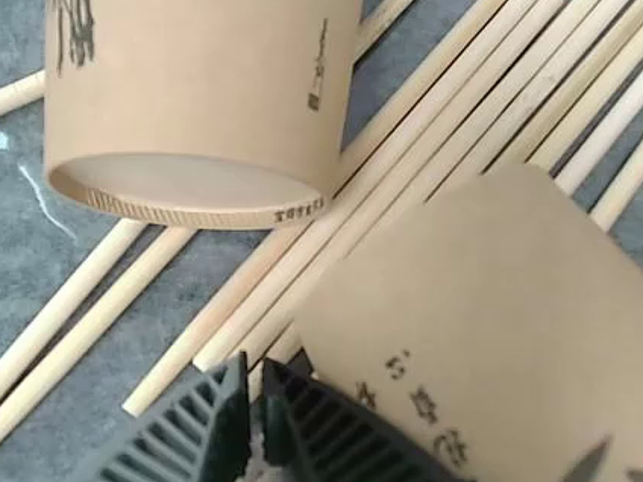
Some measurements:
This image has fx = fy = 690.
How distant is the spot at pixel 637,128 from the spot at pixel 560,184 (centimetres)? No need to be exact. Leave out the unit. 2
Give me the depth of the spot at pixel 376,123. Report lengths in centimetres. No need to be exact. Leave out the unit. 15
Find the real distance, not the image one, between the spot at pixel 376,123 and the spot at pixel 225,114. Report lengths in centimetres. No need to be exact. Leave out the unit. 6
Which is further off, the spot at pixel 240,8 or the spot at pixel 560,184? spot at pixel 560,184
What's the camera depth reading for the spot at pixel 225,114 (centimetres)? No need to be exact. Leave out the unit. 9
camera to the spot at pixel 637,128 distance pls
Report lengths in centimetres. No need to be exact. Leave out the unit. 15
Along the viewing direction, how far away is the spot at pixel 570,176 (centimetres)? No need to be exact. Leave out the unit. 14
